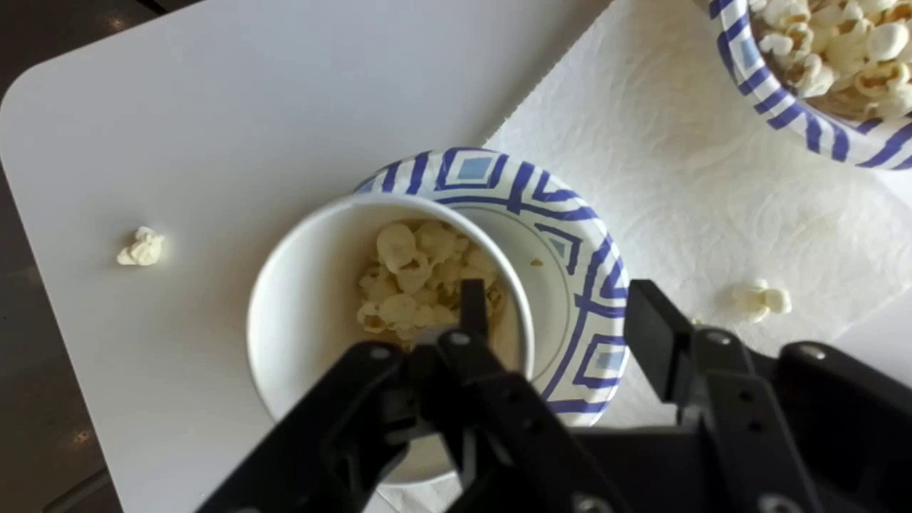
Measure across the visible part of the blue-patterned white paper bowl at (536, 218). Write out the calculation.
Actual size ≈ 12.6 cm
Opposite edges: (430, 152), (624, 367)
Size in pixels = √((624 - 430)² + (367 - 152)²) = 290 px
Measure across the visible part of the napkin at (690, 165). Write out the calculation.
Actual size ≈ 18.5 cm
Opposite edges: (566, 54), (861, 317)
Size in pixels = √((861 - 566)² + (317 - 54)²) = 395 px
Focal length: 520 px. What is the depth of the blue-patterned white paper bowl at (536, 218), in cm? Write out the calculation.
Distance from the camera = focal length · actual size / size in pixels = 520 · 12.6 / 290 = 22.6 cm
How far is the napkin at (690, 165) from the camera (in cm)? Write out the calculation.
Distance from the camera = focal length · actual size / size in pixels = 520 · 18.5 / 395 = 24.4 cm
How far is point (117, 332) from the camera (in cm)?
30.4
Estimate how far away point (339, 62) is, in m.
0.265
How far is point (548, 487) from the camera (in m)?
0.072
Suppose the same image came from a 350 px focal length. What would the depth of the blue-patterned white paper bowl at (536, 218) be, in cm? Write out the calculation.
Distance from the camera = focal length · actual size / size in pixels = 350 · 12.6 / 290 = 15.2 cm
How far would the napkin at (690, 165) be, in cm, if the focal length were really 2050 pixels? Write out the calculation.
Distance from the camera = focal length · actual size / size in pixels = 2050 · 18.5 / 395 = 96.0 cm
